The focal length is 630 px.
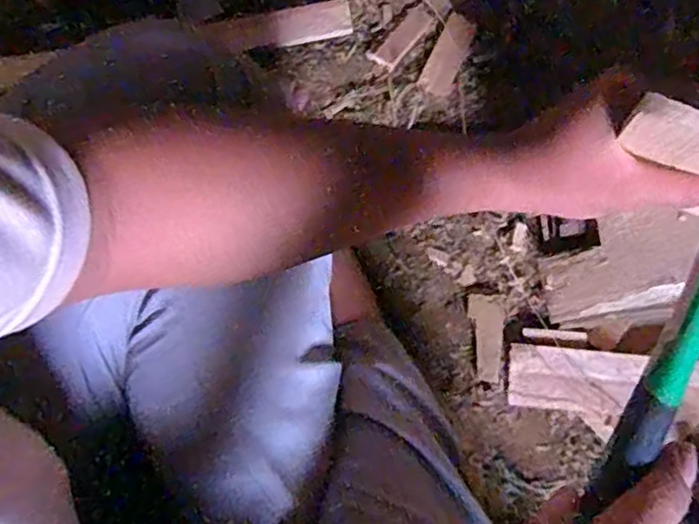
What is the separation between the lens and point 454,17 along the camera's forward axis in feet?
2.105

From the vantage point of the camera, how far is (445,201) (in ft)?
1.270

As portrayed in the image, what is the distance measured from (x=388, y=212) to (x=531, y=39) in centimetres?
37.2

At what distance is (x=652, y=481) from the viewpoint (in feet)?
0.705

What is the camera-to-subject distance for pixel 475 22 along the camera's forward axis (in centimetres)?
64.3

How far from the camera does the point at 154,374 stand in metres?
0.421

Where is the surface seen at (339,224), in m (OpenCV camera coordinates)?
(-0.004, -0.024, 0.388)

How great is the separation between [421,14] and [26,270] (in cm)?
49.6

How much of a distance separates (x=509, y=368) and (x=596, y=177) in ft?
0.863

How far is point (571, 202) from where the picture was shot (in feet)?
1.234

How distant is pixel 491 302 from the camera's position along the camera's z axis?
1.943 feet

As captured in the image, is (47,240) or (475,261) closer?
(47,240)

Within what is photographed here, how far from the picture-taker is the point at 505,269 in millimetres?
597

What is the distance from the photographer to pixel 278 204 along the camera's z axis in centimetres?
37.4

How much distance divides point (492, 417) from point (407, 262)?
0.160 metres

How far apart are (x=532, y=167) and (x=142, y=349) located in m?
0.265

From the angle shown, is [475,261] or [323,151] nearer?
[323,151]

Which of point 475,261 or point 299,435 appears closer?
point 299,435

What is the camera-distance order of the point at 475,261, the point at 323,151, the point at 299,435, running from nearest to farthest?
the point at 323,151
the point at 299,435
the point at 475,261

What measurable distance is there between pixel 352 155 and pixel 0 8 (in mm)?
509

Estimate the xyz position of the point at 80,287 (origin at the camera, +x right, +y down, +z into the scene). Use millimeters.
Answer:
(-140, 11, 358)

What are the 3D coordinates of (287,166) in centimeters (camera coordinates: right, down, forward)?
(-3.4, -5.7, 37.2)

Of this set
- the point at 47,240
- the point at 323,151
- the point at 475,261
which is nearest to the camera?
the point at 47,240
